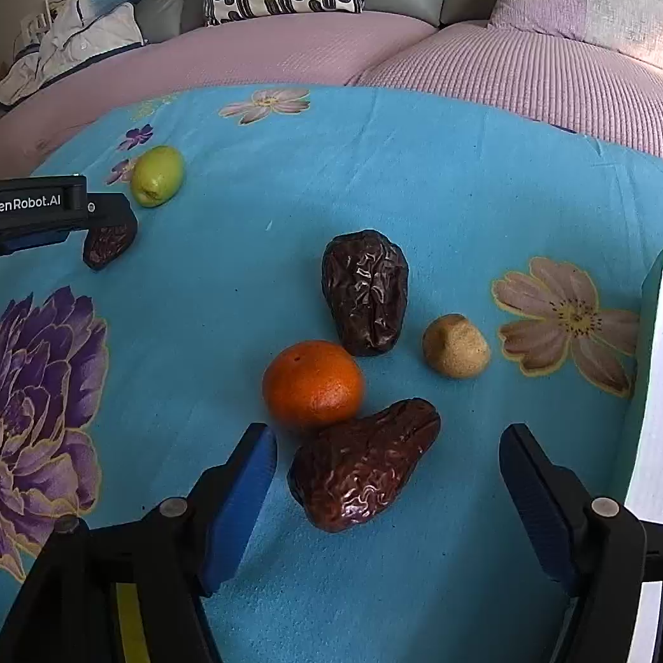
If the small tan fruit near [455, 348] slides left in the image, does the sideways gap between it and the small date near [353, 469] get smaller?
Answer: yes
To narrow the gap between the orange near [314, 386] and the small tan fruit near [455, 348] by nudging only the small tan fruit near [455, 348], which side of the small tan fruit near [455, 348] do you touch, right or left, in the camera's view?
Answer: right
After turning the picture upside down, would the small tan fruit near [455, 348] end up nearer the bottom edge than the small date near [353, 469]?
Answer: yes
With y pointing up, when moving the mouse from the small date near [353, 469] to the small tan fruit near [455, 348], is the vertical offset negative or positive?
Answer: positive
